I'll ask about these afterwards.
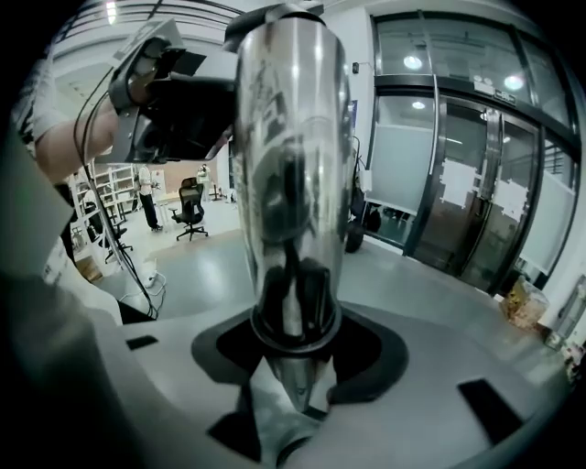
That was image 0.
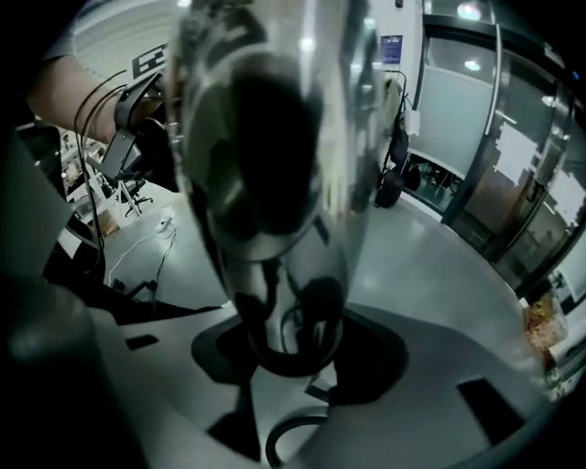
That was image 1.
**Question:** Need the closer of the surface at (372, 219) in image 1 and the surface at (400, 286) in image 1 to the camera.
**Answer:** The surface at (400, 286) in image 1

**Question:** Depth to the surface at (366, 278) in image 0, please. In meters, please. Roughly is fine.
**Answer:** 1.4 m

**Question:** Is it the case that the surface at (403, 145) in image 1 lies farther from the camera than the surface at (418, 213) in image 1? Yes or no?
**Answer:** No

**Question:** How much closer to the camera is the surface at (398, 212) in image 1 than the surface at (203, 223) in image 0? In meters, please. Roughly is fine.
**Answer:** 1.7 m

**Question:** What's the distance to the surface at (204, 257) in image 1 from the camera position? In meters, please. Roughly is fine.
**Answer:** 0.9 m

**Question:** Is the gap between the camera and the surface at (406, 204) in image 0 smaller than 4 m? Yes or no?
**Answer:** Yes

